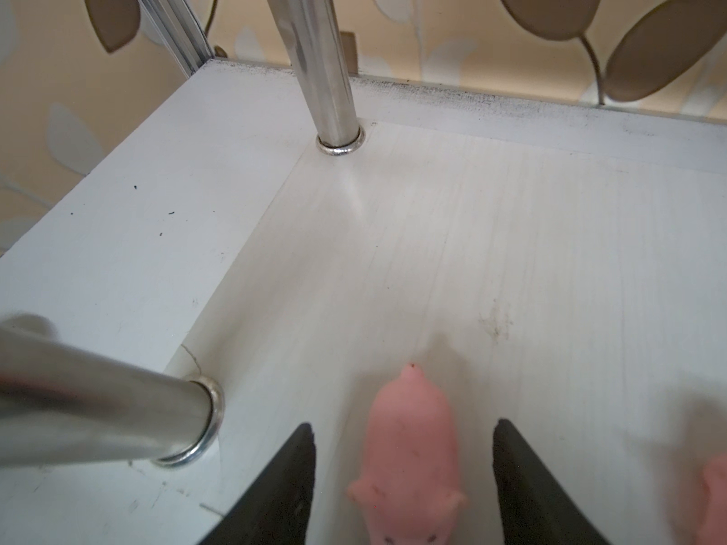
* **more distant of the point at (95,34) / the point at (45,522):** point at (95,34)
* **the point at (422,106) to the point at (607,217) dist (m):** 0.208
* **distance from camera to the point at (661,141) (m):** 0.229
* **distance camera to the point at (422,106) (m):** 0.310
